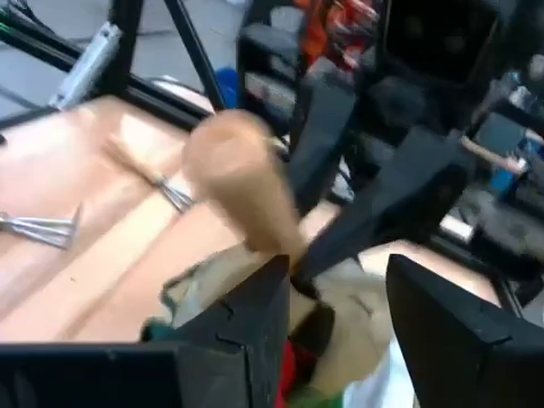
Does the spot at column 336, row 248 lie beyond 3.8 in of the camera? yes
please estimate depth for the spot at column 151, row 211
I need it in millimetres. 428 mm
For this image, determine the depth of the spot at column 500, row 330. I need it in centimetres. 5.9 cm
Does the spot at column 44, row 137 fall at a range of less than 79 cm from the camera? yes
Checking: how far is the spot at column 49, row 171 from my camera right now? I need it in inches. 16.6 in
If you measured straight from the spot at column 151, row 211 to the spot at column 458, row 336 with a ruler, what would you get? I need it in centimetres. 40.2 cm
